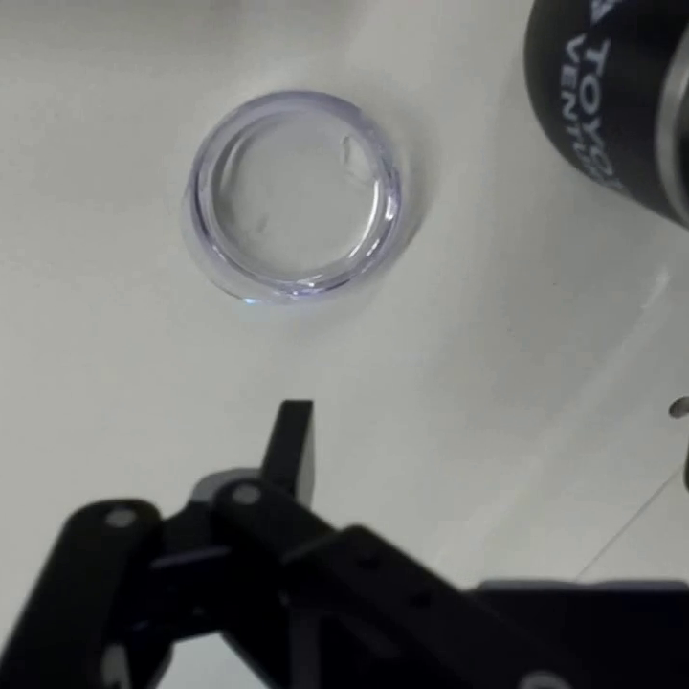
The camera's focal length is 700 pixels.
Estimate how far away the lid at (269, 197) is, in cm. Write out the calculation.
Actual size ≈ 8.0 cm
Endpoints: (185, 197), (401, 197)
Size in the image = 401 − 185 = 216 px
Distance from the camera = focal length × actual size / size in the image = 700 × 8.0 / 216 = 25.9 cm
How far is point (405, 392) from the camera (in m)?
0.319
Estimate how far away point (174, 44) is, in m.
0.227
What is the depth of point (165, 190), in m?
0.252
